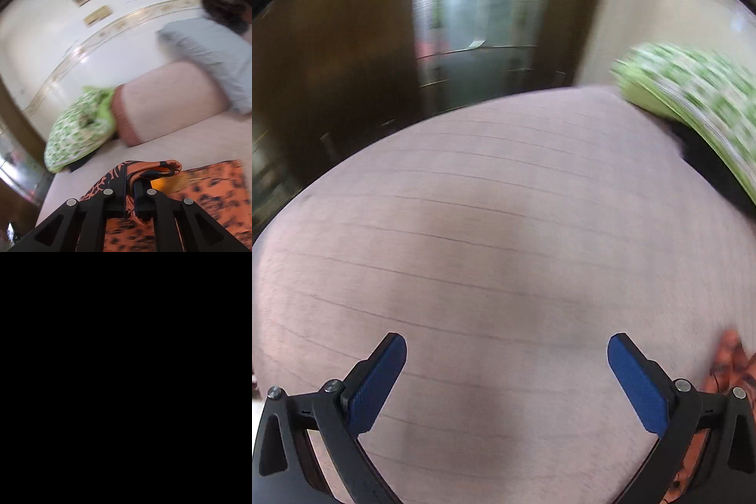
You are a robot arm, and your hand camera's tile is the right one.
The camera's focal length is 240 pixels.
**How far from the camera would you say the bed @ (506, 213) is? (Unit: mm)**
199 mm

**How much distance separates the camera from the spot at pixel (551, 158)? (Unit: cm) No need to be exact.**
24 cm

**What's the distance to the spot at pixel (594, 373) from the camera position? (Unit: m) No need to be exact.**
0.14 m

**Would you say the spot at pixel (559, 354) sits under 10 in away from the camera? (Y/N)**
Y

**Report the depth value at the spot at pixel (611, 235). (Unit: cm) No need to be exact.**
20 cm

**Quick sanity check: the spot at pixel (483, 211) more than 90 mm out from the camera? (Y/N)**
Y

